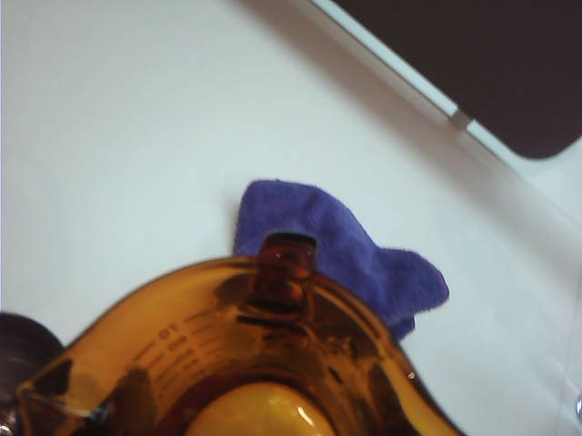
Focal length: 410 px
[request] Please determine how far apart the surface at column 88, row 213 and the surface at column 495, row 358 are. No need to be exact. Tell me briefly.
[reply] Around 33 cm.
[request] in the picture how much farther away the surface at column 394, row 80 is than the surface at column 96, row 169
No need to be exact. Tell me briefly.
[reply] 22 cm farther.
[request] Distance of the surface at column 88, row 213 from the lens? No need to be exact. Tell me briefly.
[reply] Somewhere near 27 cm.
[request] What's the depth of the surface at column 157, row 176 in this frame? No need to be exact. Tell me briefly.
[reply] Maybe 30 cm.
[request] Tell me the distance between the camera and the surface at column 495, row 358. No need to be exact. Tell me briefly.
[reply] 34 cm from the camera.
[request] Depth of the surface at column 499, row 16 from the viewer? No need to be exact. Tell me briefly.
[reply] Close to 41 cm.
